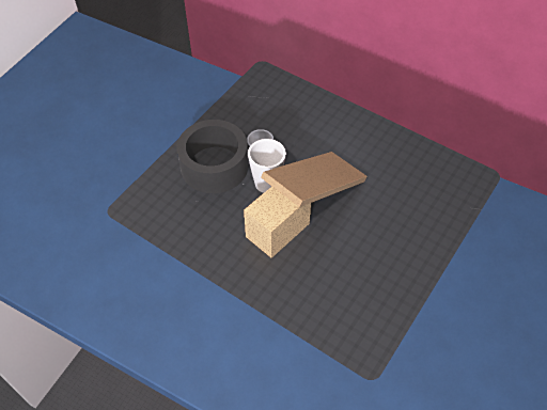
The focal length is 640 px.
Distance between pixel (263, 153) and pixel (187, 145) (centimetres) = 11.3
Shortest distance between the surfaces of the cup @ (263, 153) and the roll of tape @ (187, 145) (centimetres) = 1.1
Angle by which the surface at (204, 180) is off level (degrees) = 90
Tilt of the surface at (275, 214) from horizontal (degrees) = 0
